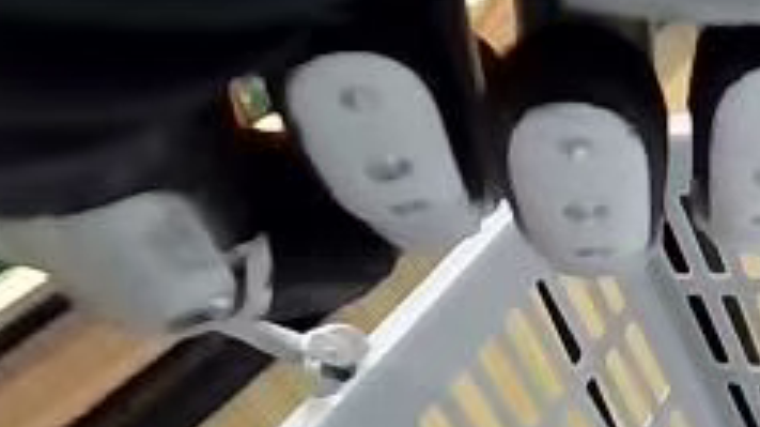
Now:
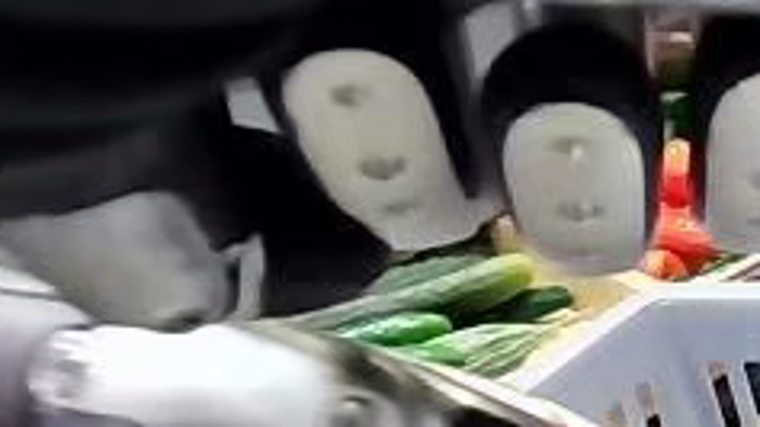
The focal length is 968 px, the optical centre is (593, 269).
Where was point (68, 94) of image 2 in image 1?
on the gripper
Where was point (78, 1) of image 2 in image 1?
on the gripper
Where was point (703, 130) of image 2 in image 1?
on the gripper
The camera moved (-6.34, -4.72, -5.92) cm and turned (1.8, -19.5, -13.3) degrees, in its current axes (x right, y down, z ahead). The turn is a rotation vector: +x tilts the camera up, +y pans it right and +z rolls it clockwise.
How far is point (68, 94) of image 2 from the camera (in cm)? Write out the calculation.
Same point in image 1: it moves with the camera, so can't triangulate
Depth ~ 6.7 cm
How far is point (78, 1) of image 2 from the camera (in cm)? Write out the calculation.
Same point in image 1: it moves with the camera, so can't triangulate
Depth ~ 6.0 cm
